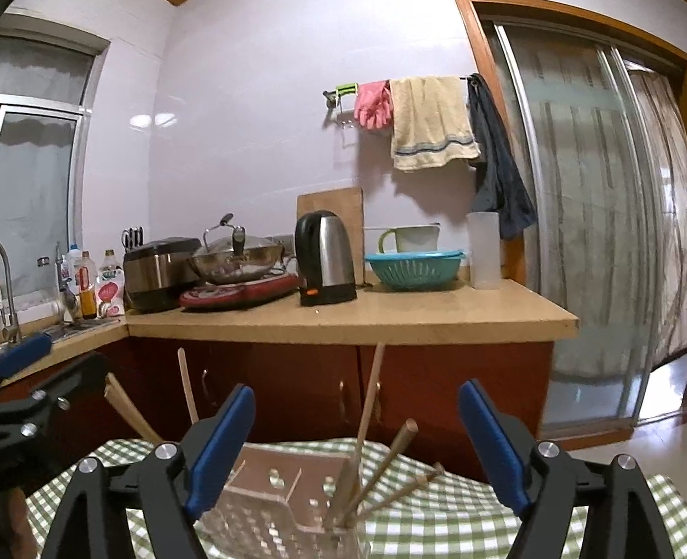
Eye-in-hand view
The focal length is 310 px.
[request] Please tell me the depth of the spot at 577,194 as seen from the camera. Measure in millimeters. No need to be exact.
[reply] 1053
[request] Looking at this photo, is the spot at 167,76 or the spot at 351,512 farther from where the picture was taken?
[reply] spot at 167,76
[request] I need to know: is the spot at 391,125 over 600 mm from the camera? Reply YES or NO.
[reply] YES.
[request] Can you measure the spot at 391,125 to the spot at 577,194? Measure in millimeters. No need to be exact.
[reply] 900
[request] What's the z-distance of the spot at 560,203 from the camera? Measure in millimeters. No need to be exact.
[reply] 1087
